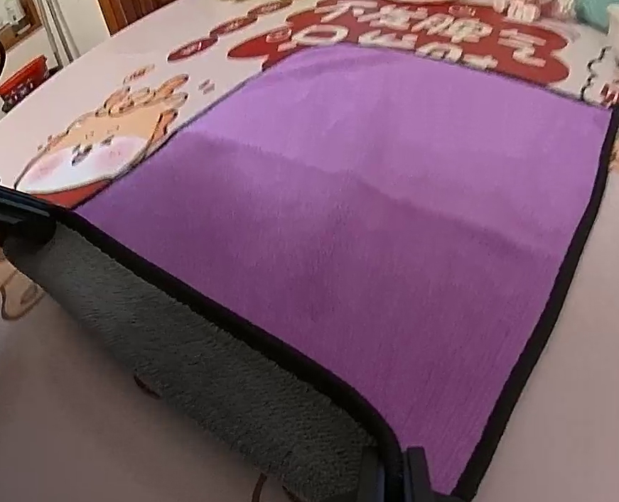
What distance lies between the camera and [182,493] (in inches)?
6.05

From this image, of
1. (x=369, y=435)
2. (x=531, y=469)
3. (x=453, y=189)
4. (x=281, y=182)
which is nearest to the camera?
(x=369, y=435)

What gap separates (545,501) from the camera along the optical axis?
0.404 feet

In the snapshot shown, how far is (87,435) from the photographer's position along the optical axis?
0.18m

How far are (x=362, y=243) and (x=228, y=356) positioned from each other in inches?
3.76

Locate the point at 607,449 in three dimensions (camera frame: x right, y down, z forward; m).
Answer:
(0.118, 0.075, 0.129)

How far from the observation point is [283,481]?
0.12 meters

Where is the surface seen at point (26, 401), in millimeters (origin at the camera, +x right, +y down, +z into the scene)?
(-166, 72, 200)

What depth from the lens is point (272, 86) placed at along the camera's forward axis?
0.35m

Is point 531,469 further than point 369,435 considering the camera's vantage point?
Yes

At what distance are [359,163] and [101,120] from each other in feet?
0.95

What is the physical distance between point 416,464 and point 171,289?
0.12 m

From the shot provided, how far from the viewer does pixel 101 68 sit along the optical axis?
52.5 cm

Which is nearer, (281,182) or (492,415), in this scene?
(492,415)

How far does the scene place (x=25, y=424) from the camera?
0.624 feet

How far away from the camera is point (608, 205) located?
0.21 metres

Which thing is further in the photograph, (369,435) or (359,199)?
(359,199)

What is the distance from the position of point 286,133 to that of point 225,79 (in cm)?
14.0

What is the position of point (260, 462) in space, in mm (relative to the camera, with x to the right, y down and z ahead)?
(-18, 67, 129)

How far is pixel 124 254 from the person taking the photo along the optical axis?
19.5 cm

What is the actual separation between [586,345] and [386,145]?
0.546 ft

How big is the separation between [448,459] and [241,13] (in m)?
0.59

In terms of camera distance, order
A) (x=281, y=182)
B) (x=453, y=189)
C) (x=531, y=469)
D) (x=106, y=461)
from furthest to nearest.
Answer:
(x=281, y=182) > (x=453, y=189) > (x=106, y=461) > (x=531, y=469)
